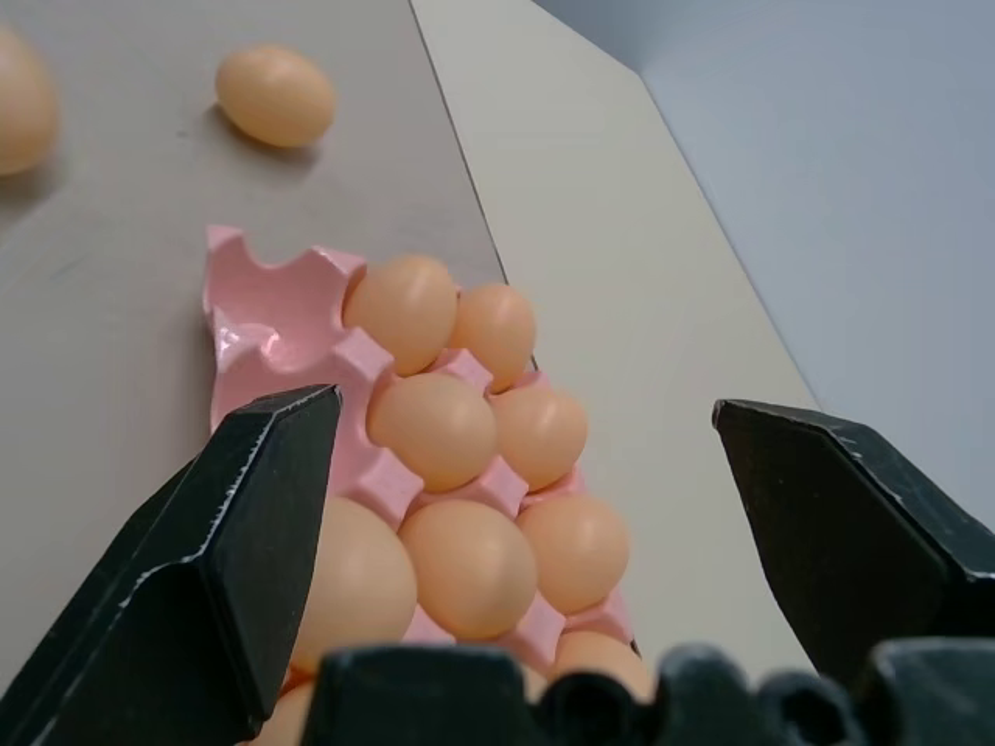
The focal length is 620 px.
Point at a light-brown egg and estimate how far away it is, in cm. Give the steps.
Location: (274, 94)
Edges: (253, 138), (296, 53)
Apparent span = √((296 − 253)² + (138 − 53)²) = 95 px
Physical span ≈ 3.9 cm
Distance = focal length × physical span ÷ apparent span = 620 × 3.9 ÷ 95 = 25.5 cm
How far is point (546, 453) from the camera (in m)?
0.223
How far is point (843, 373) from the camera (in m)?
0.553
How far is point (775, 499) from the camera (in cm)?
8.5
